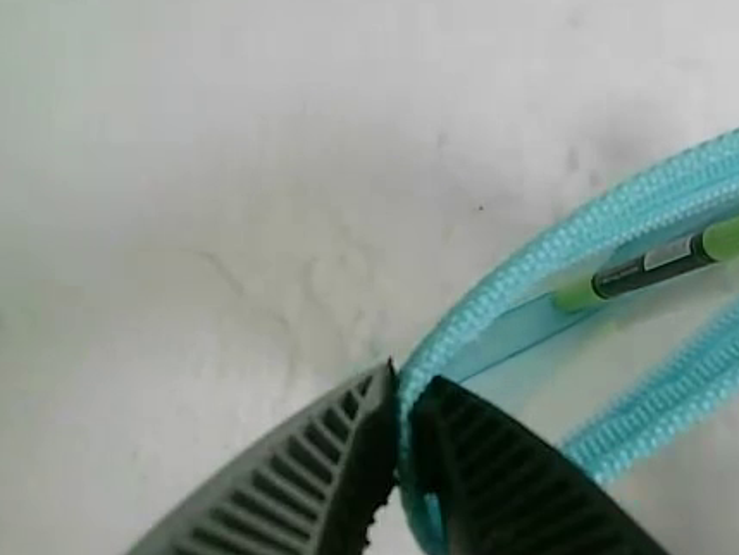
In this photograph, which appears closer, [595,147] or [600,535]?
[600,535]

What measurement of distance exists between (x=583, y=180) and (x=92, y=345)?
0.707 ft

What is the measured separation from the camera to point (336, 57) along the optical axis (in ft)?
1.13

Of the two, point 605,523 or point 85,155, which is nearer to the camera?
point 605,523

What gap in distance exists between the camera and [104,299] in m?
0.34

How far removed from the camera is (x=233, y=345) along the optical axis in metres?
0.33

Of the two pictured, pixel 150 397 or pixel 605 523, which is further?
pixel 150 397

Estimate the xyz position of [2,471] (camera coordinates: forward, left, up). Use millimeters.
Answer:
(334, 146, -77)

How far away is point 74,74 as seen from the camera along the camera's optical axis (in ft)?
1.19

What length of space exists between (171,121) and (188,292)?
3.06 inches

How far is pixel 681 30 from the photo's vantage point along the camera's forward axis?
0.32m

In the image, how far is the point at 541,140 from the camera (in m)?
0.32

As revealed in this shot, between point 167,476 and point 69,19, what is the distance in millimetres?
211

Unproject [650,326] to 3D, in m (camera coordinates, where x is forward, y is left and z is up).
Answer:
(0.302, -0.111, -0.020)

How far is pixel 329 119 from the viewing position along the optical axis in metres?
0.34

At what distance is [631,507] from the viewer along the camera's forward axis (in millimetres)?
294

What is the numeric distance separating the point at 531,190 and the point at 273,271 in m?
0.11

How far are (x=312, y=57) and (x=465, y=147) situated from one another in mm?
81

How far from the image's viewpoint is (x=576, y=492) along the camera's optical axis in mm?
100

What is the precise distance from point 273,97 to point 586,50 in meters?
0.14

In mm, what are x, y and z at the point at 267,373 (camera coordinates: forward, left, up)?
(324, 41, -38)
